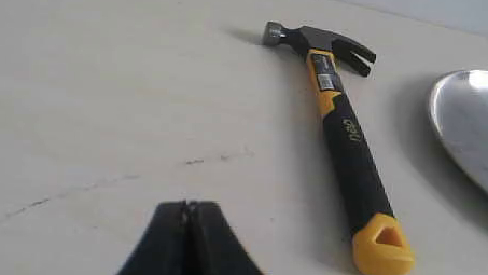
gripper lateral delta to the hammer seen at (339, 133) = right 11.6 cm
the hammer seen at (339, 133) depth = 40.4 cm
